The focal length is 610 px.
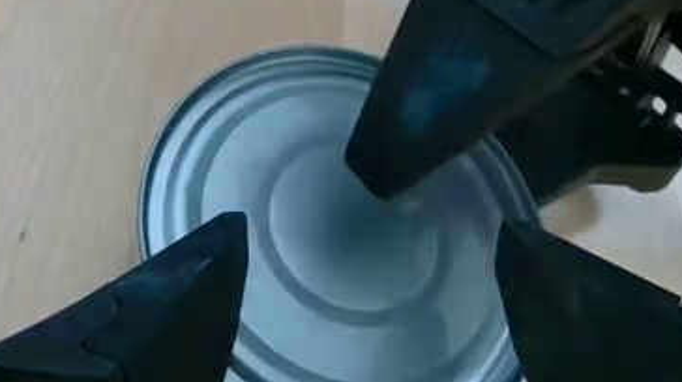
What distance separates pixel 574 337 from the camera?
0.083m

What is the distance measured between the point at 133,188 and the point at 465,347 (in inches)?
2.74

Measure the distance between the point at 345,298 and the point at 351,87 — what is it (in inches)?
1.77

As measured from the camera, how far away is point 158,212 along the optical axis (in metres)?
0.108

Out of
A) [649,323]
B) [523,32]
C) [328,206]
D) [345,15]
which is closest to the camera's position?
[649,323]

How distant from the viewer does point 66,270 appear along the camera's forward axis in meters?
0.107

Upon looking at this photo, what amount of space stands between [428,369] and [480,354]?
10mm

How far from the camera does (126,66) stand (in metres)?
0.131

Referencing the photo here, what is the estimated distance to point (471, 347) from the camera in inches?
4.43

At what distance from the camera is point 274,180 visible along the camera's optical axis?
0.383ft

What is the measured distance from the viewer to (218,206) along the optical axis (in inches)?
4.37

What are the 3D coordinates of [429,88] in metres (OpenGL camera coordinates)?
(0.016, 0.018, -0.107)

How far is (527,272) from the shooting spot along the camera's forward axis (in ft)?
0.310

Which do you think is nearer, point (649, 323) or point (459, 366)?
point (649, 323)

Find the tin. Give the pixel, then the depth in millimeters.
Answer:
(332, 248), 115 millimeters

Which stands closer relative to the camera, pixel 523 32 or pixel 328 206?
pixel 523 32

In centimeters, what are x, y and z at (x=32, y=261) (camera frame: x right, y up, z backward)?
(-5.5, -1.2, -10.5)

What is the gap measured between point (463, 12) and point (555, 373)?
0.057 m
